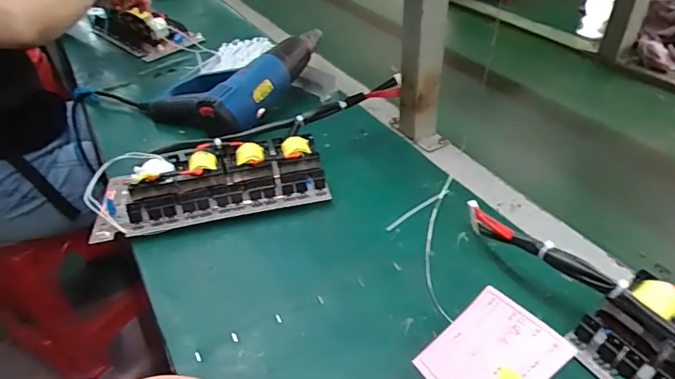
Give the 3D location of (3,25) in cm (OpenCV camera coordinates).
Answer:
(-47.2, -23.2, 66.4)

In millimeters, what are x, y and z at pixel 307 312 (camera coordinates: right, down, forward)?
(-30, 123, 470)

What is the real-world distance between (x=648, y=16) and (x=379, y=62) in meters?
0.59

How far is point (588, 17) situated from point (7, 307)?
1.56m

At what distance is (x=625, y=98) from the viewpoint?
757 millimetres

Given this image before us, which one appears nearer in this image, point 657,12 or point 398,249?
point 398,249

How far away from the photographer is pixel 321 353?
0.44 metres

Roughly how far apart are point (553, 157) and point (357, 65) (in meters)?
0.70

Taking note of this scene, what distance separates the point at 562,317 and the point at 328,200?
28.3 cm

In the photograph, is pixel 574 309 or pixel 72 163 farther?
pixel 72 163

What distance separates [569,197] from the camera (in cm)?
62.7

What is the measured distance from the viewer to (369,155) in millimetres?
662

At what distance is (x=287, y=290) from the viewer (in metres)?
0.49

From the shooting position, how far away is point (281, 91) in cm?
69.9

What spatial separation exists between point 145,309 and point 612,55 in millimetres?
1202

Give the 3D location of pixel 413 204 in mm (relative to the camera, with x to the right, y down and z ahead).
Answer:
(94, 18, 579)

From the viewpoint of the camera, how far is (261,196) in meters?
0.57

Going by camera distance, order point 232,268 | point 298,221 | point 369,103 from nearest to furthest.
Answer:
point 232,268 → point 298,221 → point 369,103

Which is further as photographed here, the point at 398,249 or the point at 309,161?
the point at 309,161

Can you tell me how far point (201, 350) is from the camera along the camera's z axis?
1.442 ft

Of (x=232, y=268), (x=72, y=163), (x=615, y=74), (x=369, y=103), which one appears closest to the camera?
(x=232, y=268)

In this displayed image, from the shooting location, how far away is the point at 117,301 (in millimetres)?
1256

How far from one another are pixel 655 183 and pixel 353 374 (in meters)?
0.47
